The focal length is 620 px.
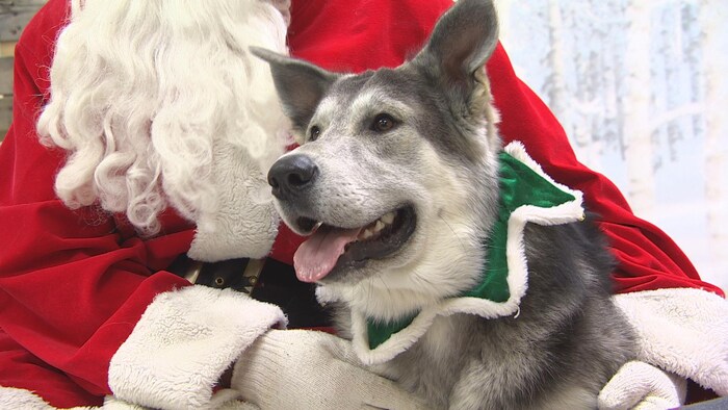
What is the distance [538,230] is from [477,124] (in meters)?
0.24

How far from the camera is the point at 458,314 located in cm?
121

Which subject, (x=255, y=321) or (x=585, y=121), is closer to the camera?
(x=255, y=321)

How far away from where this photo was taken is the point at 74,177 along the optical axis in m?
1.33

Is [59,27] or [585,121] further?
[585,121]

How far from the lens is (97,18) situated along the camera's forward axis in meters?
1.46

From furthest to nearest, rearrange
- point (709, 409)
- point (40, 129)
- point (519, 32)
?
point (519, 32) > point (40, 129) > point (709, 409)

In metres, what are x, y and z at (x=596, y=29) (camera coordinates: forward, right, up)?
(2.64, 0.98, 0.74)

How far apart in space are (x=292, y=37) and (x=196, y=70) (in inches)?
15.8

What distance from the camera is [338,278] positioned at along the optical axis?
43.5 inches

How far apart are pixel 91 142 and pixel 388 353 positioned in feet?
2.63

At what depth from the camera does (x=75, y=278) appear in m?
1.31

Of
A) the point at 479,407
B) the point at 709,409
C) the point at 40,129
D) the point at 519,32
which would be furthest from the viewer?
the point at 519,32

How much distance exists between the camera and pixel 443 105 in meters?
1.26

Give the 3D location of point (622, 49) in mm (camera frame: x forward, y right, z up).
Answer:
(2625, 1086, 654)

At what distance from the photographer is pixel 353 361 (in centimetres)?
130

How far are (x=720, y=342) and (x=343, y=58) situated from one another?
3.54 feet

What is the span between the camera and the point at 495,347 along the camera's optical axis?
1.18 meters

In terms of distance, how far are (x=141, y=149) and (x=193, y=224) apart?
0.20 meters

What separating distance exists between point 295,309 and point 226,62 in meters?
0.62

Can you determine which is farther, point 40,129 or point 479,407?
point 40,129

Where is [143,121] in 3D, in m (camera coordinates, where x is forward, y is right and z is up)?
(1.40, -0.50, 0.19)

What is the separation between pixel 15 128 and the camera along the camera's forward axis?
1.48 metres
